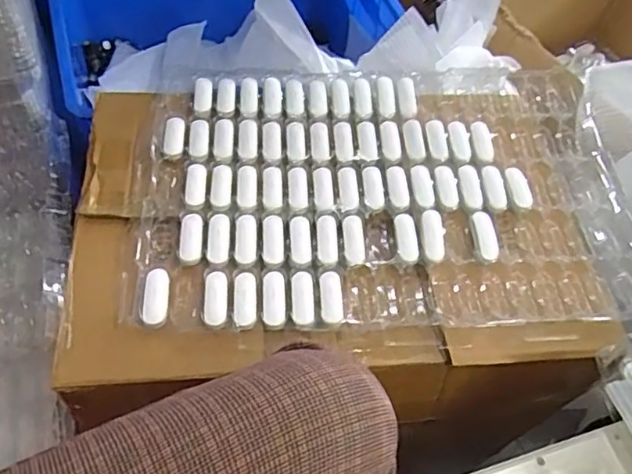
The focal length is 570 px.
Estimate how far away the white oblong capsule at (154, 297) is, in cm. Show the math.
Opposite edges: (160, 268), (152, 325)
Real span ≈ 6.0 cm
Span in pixels = √((160 - 152)² + (325 - 268)²) = 58 px
Distance = focal length × real span / span in pixels = 570 × 6.0 / 58 = 59.0 cm
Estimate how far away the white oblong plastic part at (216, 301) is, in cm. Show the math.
Opposite edges: (217, 271), (214, 326)
Real span ≈ 5.8 cm
Span in pixels = √((217 - 214)² + (326 - 271)²) = 55 px
Distance = focal length × real span / span in pixels = 570 × 5.8 / 55 = 60.1 cm
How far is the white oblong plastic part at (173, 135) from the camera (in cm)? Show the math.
Opposite edges: (175, 117), (172, 157)
Real span ≈ 5.1 cm
Span in pixels = √((175 - 172)² + (157 - 117)²) = 40 px
Distance = focal length × real span / span in pixels = 570 × 5.1 / 40 = 72.7 cm
